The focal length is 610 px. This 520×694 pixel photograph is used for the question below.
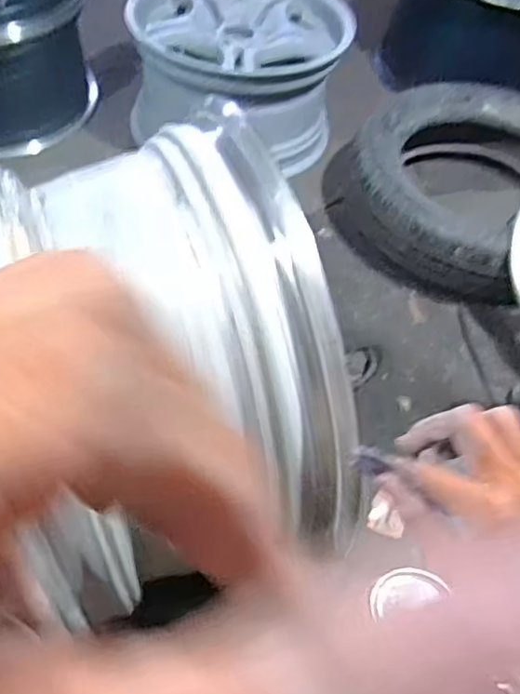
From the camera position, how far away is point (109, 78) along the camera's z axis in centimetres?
150.8

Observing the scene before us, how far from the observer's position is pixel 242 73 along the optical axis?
1.180 metres

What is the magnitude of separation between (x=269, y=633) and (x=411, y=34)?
1.372m

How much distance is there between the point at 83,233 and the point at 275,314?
0.156m

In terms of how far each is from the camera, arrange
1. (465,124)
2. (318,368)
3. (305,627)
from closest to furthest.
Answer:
(318,368) → (305,627) → (465,124)

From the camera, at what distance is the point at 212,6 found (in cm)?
132.6

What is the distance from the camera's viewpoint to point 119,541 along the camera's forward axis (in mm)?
424

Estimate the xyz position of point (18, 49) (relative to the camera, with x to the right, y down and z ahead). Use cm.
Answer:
(-51.6, -62.3, 131.0)

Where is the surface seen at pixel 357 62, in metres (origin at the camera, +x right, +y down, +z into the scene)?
(0.232, -0.691, 1.609)

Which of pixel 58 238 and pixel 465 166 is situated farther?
pixel 465 166

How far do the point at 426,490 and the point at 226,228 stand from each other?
0.724 feet

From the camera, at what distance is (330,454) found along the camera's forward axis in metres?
0.450

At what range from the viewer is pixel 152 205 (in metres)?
0.457

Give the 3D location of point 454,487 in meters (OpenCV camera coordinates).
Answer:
(0.113, 0.084, 0.362)

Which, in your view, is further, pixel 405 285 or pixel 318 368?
pixel 405 285

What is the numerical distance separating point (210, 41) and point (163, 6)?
0.185 metres

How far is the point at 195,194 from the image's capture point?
0.455 metres

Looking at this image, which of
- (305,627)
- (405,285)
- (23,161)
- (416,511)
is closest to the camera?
(416,511)

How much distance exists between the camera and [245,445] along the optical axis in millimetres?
440

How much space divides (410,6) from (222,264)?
133.1 cm

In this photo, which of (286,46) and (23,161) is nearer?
(286,46)

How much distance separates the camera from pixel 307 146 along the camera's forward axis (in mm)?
1371

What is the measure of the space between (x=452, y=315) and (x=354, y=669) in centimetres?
65.0
